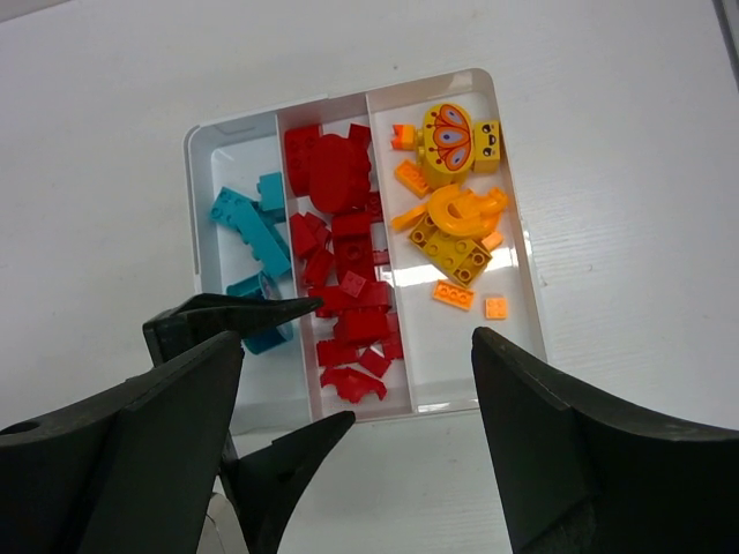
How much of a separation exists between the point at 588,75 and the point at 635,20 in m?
0.060

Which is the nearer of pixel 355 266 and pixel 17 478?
pixel 17 478

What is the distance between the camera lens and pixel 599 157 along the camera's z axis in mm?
372

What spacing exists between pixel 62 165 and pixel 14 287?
13.3cm

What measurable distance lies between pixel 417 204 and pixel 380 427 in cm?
19.0

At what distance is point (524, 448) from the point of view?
0.099 meters

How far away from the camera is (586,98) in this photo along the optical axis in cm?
37.9

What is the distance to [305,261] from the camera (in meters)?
0.385

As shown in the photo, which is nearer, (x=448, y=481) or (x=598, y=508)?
(x=598, y=508)

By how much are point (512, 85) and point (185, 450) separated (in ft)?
1.276

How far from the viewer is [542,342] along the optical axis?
13.32 inches

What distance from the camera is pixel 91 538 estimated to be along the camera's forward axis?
0.234 feet

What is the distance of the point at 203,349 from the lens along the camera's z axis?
123mm

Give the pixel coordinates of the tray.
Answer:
(462, 359)

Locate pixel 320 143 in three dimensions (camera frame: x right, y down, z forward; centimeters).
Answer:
(-4.1, -11.0, 36.7)

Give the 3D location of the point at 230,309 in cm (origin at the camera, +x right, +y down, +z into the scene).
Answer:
(-7.1, 1.5, 22.8)

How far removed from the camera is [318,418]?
1.209 ft

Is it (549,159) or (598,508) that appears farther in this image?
(549,159)
